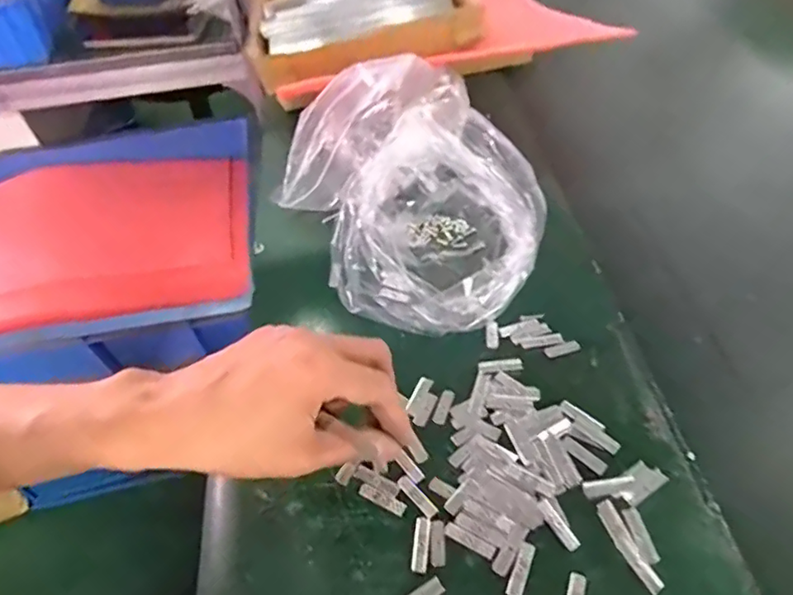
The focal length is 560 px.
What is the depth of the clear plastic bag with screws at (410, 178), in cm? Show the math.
Opposite edges: (322, 91), (499, 314)
Actual size ≈ 22.7 cm
Size in pixels = √((499 − 322)² + (314 − 91)²) = 285 px
Distance = focal length × actual size / size in pixels = 560 × 22.7 / 285 = 44.6 cm
